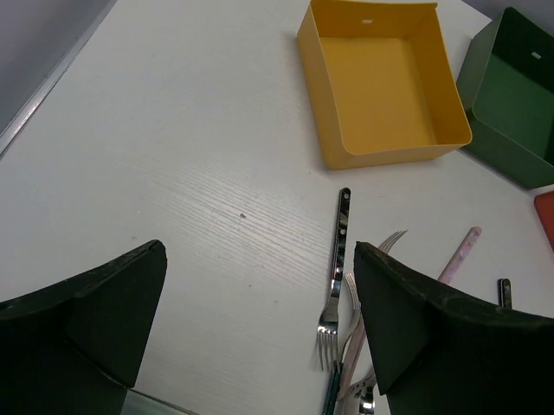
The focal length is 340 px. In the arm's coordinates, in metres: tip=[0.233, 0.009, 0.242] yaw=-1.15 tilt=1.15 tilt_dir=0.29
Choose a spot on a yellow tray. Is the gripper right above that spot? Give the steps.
Yellow tray: pixel (387, 107)
Spot straight below the gripper: (208, 275)
Offset right in the picture ~ 0.234 m
Offset up in the picture ~ 0.233 m
Picture right, in the arm's axes = (cos(yaw), sin(yaw)) = (cos(-1.15), sin(-1.15)) = (0.408, -0.913)
Picture up, in the arm's axes = (-sin(yaw), cos(yaw)) = (0.913, 0.408)
Move = offset right * picture right + offset up * picture up = 0.234 * (0.408, -0.913) + 0.233 * (0.913, 0.408) = (0.308, -0.119) m
Target = tip + move = (0.233, 0.009) + (0.308, -0.119) = (0.541, -0.110) m
Distance to move = sqrt(0.308**2 + (-0.119)**2) = 0.330 m
Lined up (within 0.02 m)? 0.330 >= 0.02, so no
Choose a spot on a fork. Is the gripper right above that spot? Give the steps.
Fork: pixel (327, 326)
Spot straight below the gripper: (208, 275)
Offset right in the picture ~ 0.135 m
Offset up in the picture ~ -0.054 m
Picture right, in the arm's axes = (cos(yaw), sin(yaw)) = (cos(-1.15), sin(-1.15)) = (0.408, -0.913)
Picture up, in the arm's axes = (-sin(yaw), cos(yaw)) = (0.913, 0.408)
Move = offset right * picture right + offset up * picture up = 0.135 * (0.408, -0.913) + (-0.054) * (0.913, 0.408) = (0.006, -0.145) m
Target = tip + move = (0.233, 0.009) + (0.006, -0.145) = (0.239, -0.136) m
Distance to move = sqrt(0.006**2 + (-0.145)**2) = 0.145 m
Lined up (within 0.02 m)? 0.145 >= 0.02, so no
